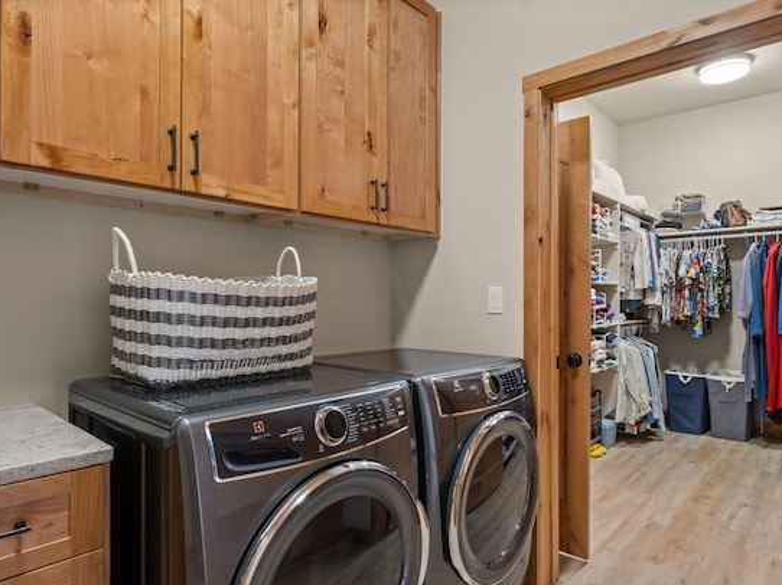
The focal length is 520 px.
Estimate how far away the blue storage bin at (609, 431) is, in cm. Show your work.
Edges: (609, 418), (608, 448)
True span ≈ 23.3 cm
Apparent span = √((609 - 608)² + (448 - 418)²) = 30 px
Depth = focal length × true span / apparent span = 520 × 23.3 / 30 = 403.9 cm
